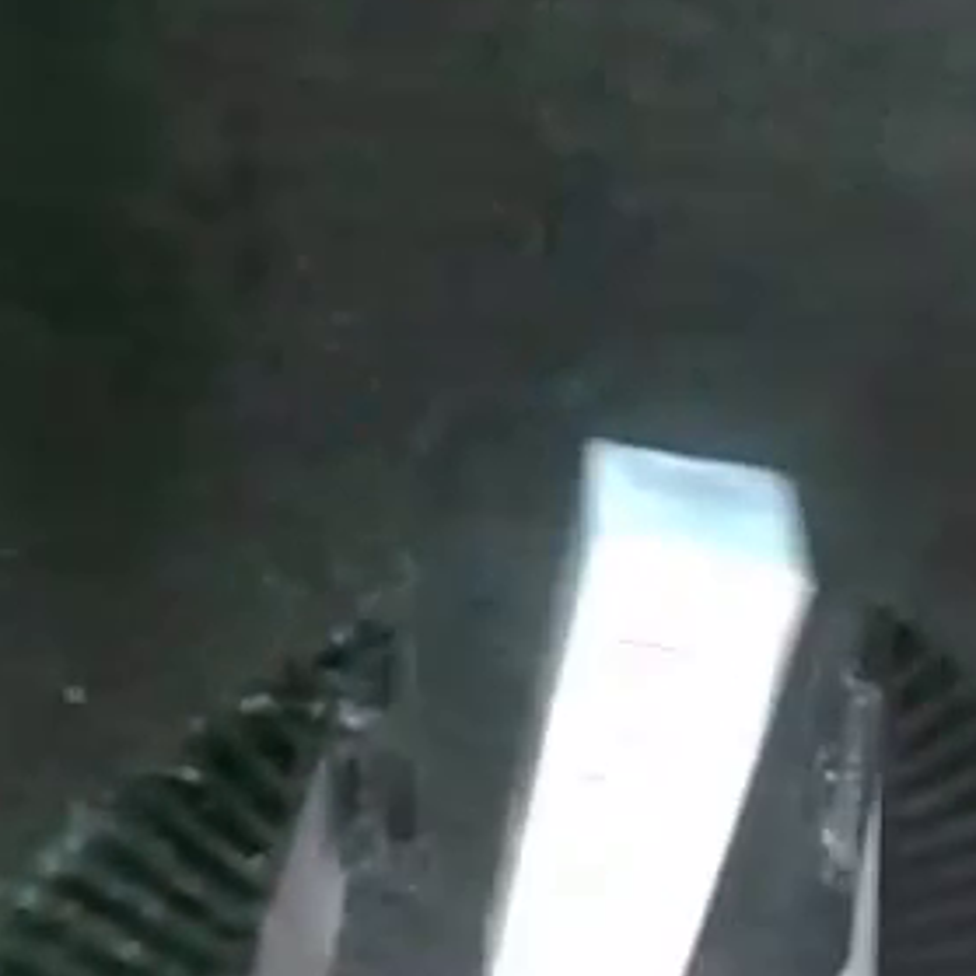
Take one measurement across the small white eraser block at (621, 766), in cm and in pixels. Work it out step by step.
Actual size ≈ 1.9 cm
Endpoints: (537, 749), (746, 791)
Size in pixels = √((746 − 537)² + (791 − 749)²) = 213 px
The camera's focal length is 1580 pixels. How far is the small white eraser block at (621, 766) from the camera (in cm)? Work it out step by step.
Distance from the camera = focal length × actual size ÷ size in pixels = 1580 × 1.9 ÷ 213 = 14.1 cm
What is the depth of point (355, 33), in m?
0.12
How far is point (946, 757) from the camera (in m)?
0.11
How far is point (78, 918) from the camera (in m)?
0.10
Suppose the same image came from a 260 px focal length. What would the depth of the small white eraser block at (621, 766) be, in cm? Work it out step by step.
Distance from the camera = focal length × actual size ÷ size in pixels = 260 × 1.9 ÷ 213 = 2.3 cm
